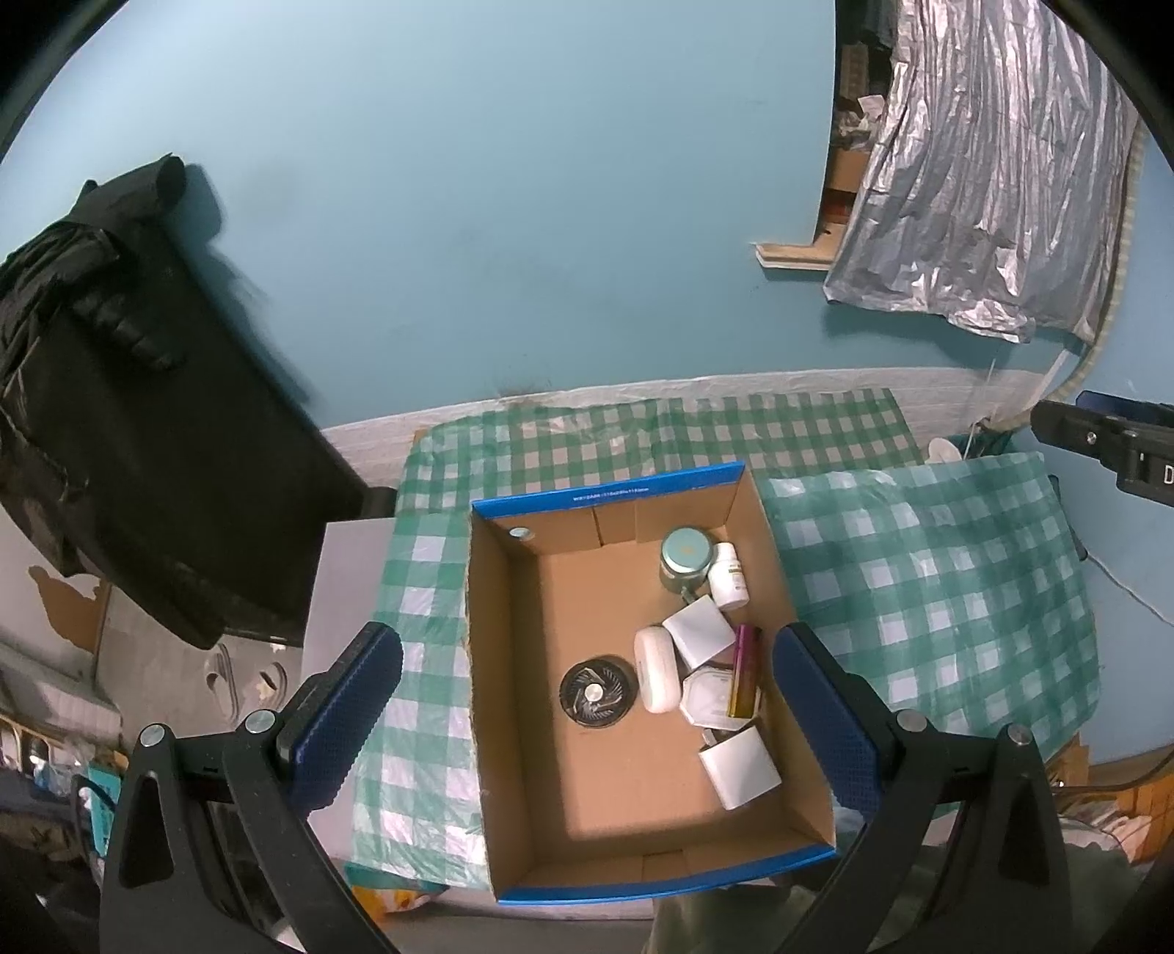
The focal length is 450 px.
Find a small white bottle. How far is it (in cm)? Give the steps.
Pixel: (728, 577)
Edge pixels: (717, 544), (733, 611)
Span in the image = √((733 − 717)² + (611 − 544)²) = 69 px
Physical span ≈ 6.1 cm
Distance = focal length × physical span / span in the image = 450 × 6.1 / 69 = 39.8 cm
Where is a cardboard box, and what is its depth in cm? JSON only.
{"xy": [513, 734], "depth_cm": 33.3}
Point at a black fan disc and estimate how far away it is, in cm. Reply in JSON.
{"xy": [599, 692], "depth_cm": 34.1}
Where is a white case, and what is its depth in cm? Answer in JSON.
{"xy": [656, 668], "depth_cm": 33.7}
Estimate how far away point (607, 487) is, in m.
0.348
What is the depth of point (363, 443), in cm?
104.7
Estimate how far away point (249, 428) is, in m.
0.727
